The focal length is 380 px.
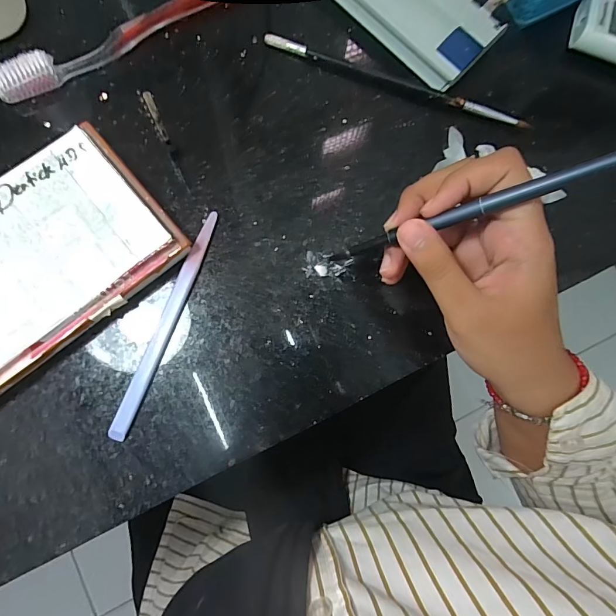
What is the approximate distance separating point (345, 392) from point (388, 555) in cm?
9.0

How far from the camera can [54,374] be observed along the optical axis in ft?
0.707

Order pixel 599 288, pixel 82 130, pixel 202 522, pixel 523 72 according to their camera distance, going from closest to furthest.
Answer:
pixel 82 130, pixel 523 72, pixel 202 522, pixel 599 288

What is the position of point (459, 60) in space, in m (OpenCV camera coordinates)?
(0.097, -0.158, 0.244)

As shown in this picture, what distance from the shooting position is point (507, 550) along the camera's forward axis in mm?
194

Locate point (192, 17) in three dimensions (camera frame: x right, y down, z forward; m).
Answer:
(-0.077, -0.193, 0.255)

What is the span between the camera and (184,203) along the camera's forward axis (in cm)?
23.7

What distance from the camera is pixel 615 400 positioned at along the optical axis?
21.0cm

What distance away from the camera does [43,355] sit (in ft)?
0.665

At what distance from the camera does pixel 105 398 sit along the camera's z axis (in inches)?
8.44

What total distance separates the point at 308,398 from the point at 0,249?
0.184 meters

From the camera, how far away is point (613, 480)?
0.762 ft

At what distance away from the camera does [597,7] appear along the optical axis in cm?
28.5

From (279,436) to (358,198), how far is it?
155mm

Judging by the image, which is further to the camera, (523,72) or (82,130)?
(523,72)

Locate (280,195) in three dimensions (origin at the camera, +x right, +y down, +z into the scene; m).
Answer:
(-0.018, -0.071, 0.241)

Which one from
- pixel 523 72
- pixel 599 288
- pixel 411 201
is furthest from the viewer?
pixel 599 288

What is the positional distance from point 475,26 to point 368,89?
7.7cm

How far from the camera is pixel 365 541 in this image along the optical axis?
0.225m

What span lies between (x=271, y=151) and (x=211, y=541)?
35.5 centimetres

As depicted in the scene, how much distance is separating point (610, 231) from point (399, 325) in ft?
0.520

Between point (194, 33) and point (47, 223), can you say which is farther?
point (194, 33)

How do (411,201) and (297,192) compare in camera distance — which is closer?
(411,201)
